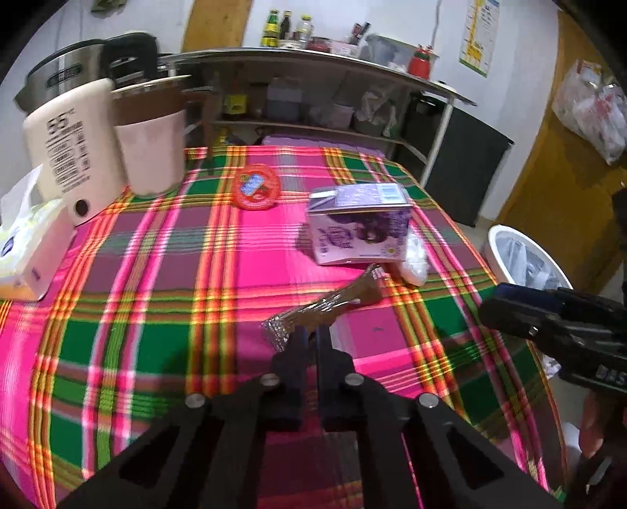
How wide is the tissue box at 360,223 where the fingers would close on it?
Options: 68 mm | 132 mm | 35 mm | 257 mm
68 mm
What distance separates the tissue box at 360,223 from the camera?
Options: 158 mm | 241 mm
158 mm
